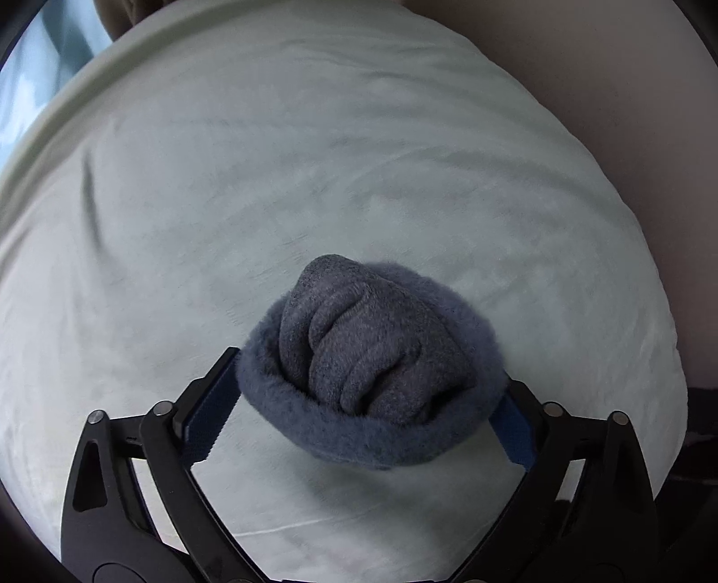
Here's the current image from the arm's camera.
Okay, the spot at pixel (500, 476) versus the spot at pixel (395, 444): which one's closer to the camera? The spot at pixel (395, 444).
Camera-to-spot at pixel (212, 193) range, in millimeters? Roughly 134 mm.
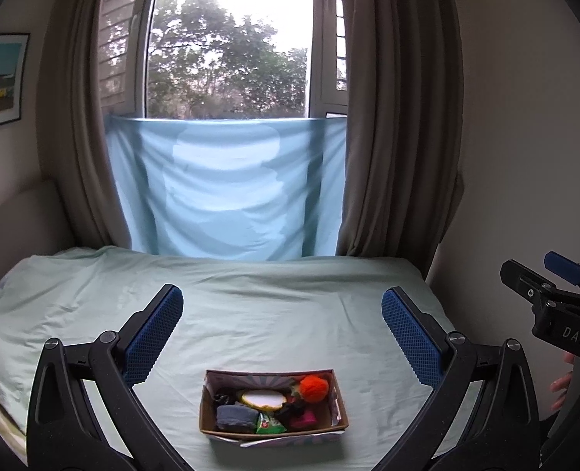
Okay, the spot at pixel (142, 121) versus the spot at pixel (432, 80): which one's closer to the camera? The spot at pixel (432, 80).
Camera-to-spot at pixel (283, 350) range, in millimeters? Roughly 660 mm.
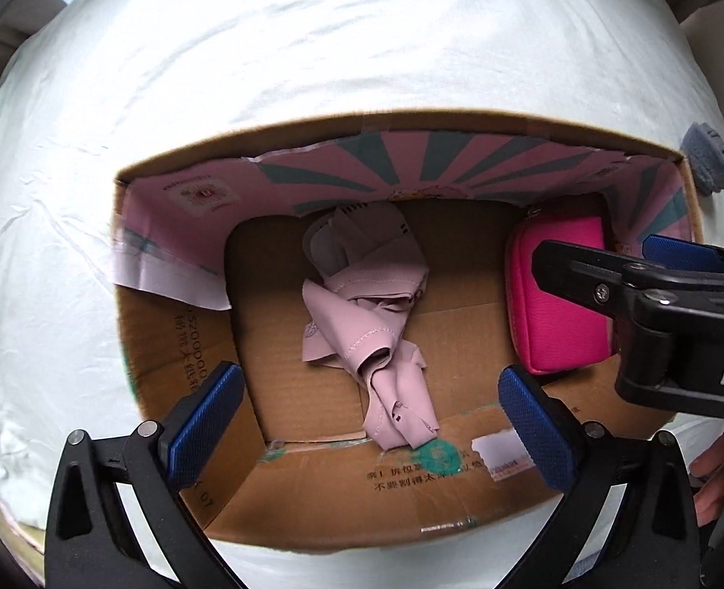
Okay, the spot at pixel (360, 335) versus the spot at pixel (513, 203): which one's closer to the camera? The spot at pixel (360, 335).
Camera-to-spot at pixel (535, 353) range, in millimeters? Roughly 158 mm.
